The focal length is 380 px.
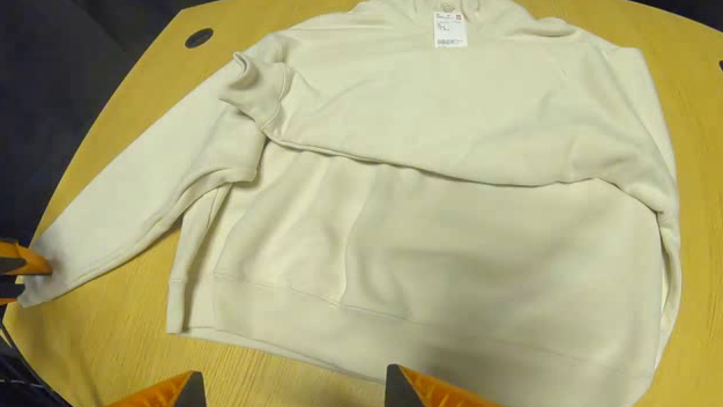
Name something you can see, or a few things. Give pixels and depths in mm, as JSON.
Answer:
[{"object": "cream sweatshirt", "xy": [454, 246], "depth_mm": 275}]

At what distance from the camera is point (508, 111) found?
31.9cm

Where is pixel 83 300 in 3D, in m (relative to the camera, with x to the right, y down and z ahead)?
(-0.316, 0.129, 0.326)

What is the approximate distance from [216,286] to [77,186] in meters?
0.326

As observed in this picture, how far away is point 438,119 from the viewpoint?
32.9 centimetres

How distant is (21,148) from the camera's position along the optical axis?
0.625 m

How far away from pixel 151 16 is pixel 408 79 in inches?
27.53

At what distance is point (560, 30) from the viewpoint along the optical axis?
13.86 inches

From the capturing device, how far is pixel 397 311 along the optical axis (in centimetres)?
26.0

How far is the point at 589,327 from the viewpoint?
0.221 metres

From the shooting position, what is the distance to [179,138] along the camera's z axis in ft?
1.317

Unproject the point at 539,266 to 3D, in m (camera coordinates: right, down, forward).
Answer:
(0.136, 0.052, 0.252)

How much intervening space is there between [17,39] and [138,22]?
309 millimetres

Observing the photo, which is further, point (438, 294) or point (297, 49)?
point (297, 49)

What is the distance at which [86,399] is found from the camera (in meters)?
0.261

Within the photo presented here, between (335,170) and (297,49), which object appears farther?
(297,49)

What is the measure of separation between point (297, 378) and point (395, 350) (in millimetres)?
80

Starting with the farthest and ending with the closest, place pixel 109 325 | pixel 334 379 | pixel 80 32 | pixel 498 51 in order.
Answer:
1. pixel 80 32
2. pixel 498 51
3. pixel 109 325
4. pixel 334 379
